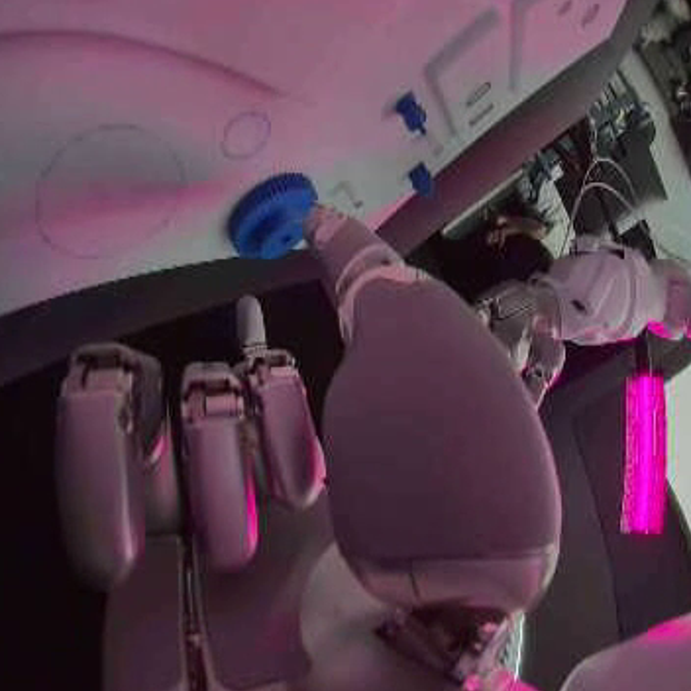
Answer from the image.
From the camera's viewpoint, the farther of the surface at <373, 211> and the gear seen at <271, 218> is the surface at <373, 211>.
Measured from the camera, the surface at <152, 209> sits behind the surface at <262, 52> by 29 mm.
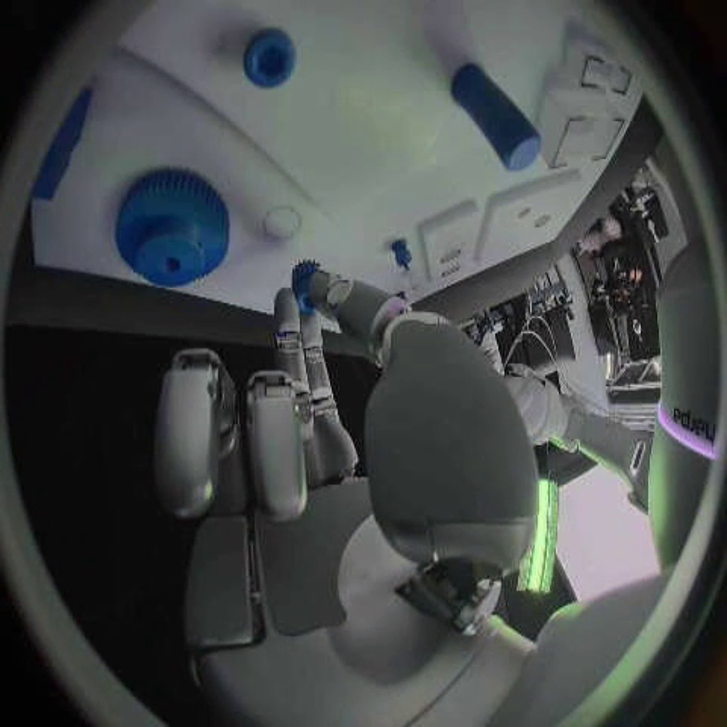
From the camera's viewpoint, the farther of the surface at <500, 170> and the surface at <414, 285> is the surface at <414, 285>.
